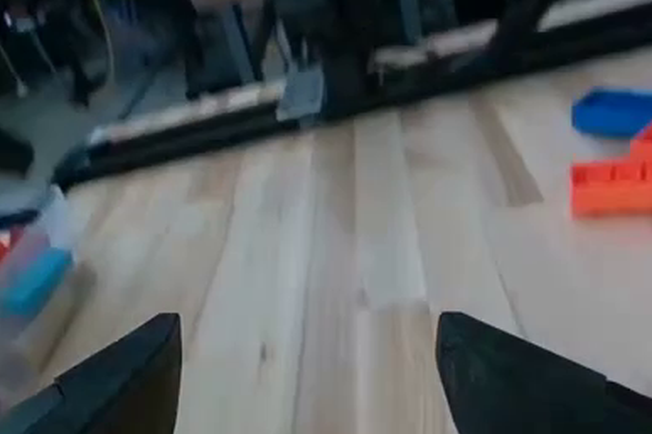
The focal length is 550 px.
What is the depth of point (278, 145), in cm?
58.3
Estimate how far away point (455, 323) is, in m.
0.100
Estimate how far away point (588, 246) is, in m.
0.326
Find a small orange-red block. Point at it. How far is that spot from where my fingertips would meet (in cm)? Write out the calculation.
Where the fingertips would meet: at (308, 340), depth ≈ 11.0 cm
Small orange-red block: at (617, 187), depth ≈ 32.7 cm
Forward = object depth - fingertip depth = 32.7 - 11.0 = 21.7 cm
Right of the fingertips ≈ 20.8 cm
Down from the fingertips ≈ -5.4 cm
Distance = √(forward² + right² + down²) = √(21.7² + 20.8² + (-5.4)²) = 30.5 cm
